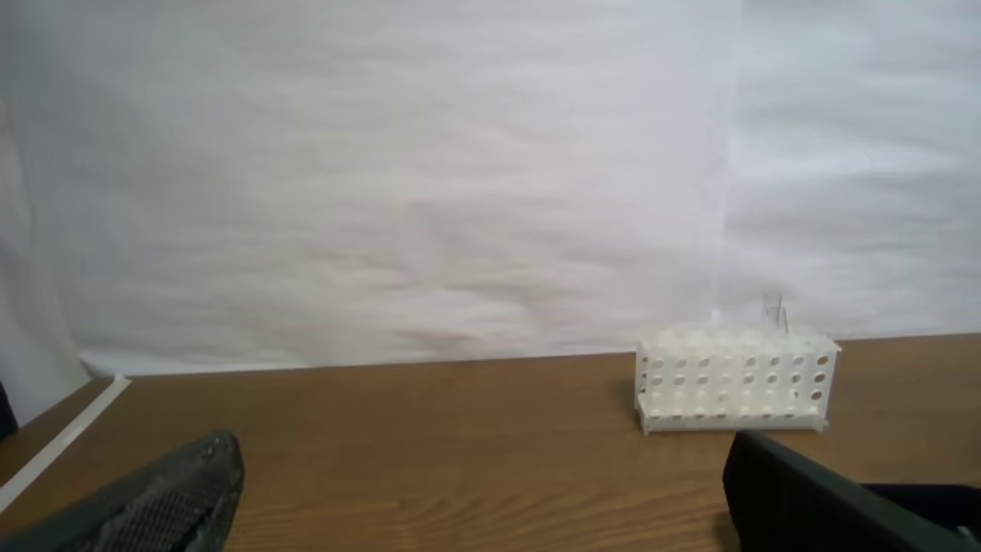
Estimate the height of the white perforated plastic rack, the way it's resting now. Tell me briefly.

The white perforated plastic rack rises 9.0 centimetres from the table.

